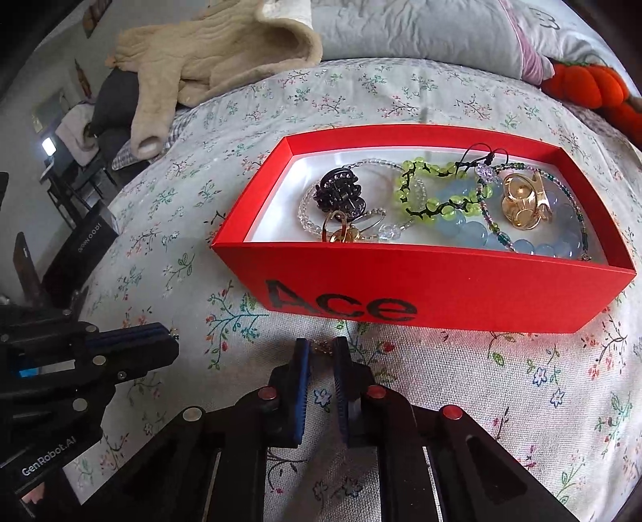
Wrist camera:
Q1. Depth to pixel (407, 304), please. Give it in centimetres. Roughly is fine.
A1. 9 centimetres

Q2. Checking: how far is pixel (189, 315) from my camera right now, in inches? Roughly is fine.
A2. 6 inches

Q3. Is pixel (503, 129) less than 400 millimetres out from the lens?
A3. Yes

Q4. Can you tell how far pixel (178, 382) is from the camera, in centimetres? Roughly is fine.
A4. 12 centimetres

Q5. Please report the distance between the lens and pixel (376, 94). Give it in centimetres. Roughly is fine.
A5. 28 centimetres

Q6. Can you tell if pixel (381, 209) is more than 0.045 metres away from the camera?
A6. Yes

